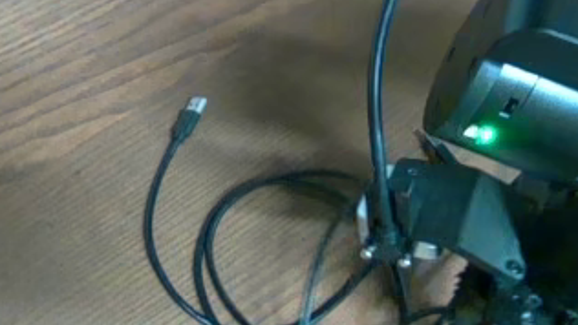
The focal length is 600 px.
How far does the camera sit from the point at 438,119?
0.754 feet

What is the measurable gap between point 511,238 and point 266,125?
193 millimetres

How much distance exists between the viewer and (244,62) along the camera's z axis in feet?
1.460

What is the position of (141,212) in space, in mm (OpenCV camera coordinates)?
(-95, 32, 372)

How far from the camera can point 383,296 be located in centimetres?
39.8

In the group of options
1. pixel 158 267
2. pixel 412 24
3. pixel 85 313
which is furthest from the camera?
pixel 412 24

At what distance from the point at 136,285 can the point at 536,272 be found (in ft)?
0.704

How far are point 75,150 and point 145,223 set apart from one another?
6.8 centimetres

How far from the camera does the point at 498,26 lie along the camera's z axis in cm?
20.3

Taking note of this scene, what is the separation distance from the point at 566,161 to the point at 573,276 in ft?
0.229

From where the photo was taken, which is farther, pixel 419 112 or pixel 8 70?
pixel 419 112

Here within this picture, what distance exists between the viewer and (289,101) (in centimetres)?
44.2

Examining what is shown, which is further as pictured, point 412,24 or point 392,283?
point 412,24

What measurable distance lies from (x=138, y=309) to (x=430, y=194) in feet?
0.589

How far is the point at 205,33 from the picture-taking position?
44.7 centimetres

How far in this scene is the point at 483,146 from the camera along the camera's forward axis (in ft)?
0.733

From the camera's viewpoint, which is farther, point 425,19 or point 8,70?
point 425,19

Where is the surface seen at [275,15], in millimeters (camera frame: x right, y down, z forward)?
(-13, -112, 472)

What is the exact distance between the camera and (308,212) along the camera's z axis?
16.07 inches

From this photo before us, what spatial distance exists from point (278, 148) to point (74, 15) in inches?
6.95

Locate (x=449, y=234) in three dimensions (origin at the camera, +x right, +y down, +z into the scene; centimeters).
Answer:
(7.0, 3.3, 28.1)

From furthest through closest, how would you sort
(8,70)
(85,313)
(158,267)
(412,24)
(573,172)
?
(412,24) > (8,70) > (158,267) > (85,313) > (573,172)

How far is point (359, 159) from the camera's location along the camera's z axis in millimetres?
438
